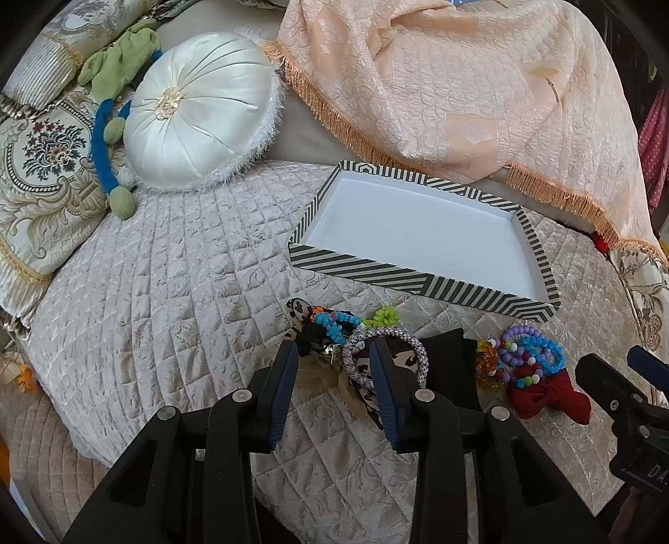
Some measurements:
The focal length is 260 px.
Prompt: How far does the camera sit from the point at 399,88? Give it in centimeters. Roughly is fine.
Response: around 37 centimetres

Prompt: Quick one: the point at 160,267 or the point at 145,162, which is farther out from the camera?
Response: the point at 145,162

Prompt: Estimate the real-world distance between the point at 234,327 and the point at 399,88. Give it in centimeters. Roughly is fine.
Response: around 48 centimetres

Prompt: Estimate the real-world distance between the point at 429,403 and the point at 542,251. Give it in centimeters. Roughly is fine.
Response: around 34 centimetres

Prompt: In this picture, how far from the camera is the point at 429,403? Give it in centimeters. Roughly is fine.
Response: around 7 centimetres

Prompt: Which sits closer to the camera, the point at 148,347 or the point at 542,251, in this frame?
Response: the point at 148,347

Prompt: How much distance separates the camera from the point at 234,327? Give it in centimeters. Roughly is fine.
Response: around 23 centimetres

